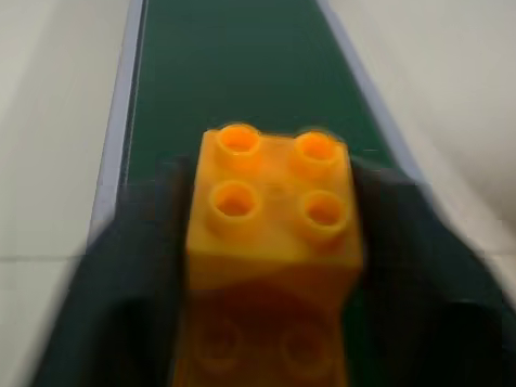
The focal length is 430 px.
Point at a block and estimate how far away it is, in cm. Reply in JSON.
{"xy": [274, 210], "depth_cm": 8.2}
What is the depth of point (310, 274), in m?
0.077
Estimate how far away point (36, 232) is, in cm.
18.9
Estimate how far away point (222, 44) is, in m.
0.172
